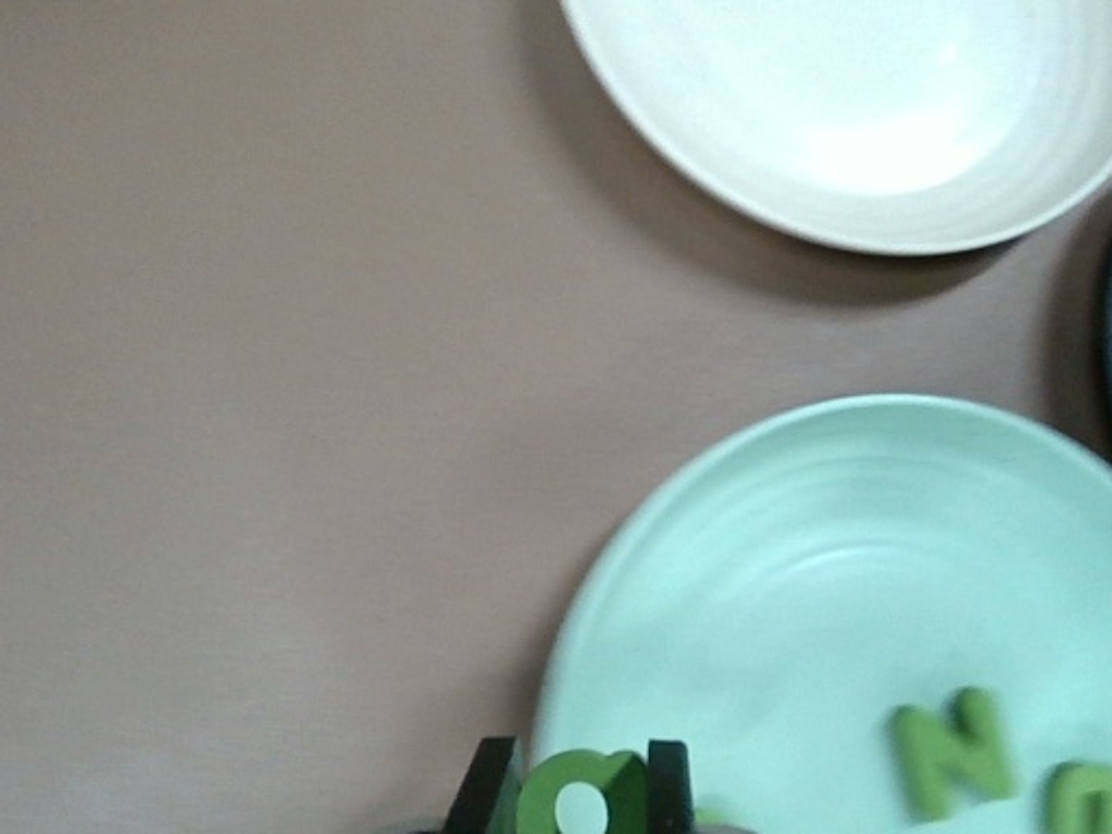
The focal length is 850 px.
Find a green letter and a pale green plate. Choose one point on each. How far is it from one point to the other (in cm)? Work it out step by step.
Green letter: at (962, 752), depth ≈ 24.1 cm
Pale green plate: at (856, 560), depth ≈ 24.9 cm
Gap in the image plane ≈ 6.2 cm
Depth gap = 24.9 - 24.1 = 0.8 cm
Straight-line distance = √(gap in the image plane² + depth gap²) = √(6.2² + 0.8²) = 6.3 cm
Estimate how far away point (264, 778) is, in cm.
22.0
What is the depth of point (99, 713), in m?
0.216
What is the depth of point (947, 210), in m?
0.268
